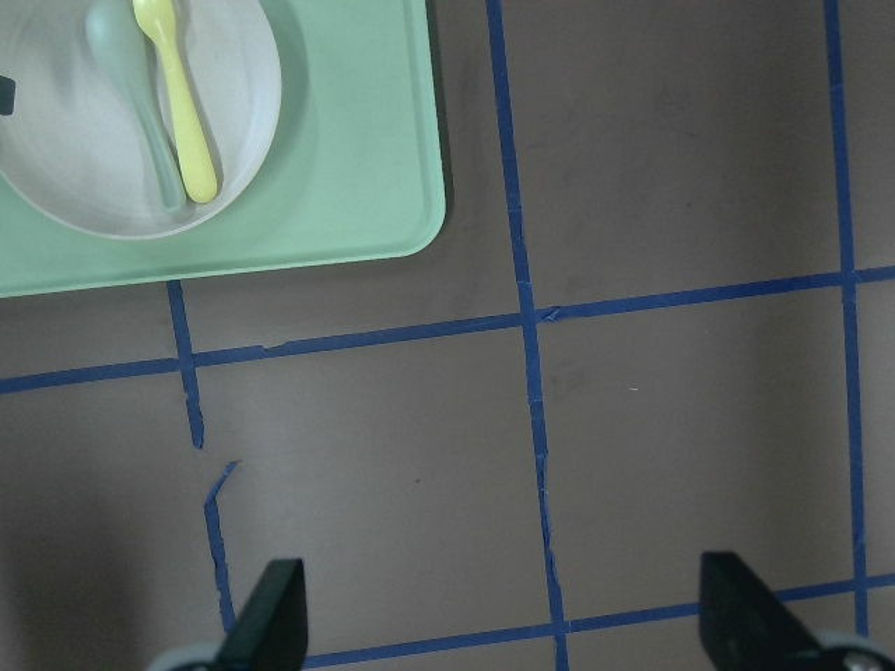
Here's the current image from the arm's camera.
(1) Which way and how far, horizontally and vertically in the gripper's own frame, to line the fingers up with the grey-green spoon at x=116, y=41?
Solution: left: 23.1 cm; up: 22.2 cm
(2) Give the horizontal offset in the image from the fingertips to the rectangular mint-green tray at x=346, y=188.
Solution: left: 8.7 cm
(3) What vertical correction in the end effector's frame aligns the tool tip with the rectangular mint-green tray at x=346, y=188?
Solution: up: 13.0 cm
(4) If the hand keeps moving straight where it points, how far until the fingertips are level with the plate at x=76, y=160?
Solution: ~28.9 cm
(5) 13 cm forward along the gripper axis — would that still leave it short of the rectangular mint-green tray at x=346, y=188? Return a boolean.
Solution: true
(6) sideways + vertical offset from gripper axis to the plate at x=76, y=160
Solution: left: 26.6 cm; up: 14.8 cm
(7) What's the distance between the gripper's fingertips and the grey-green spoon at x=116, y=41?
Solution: ~42.7 cm
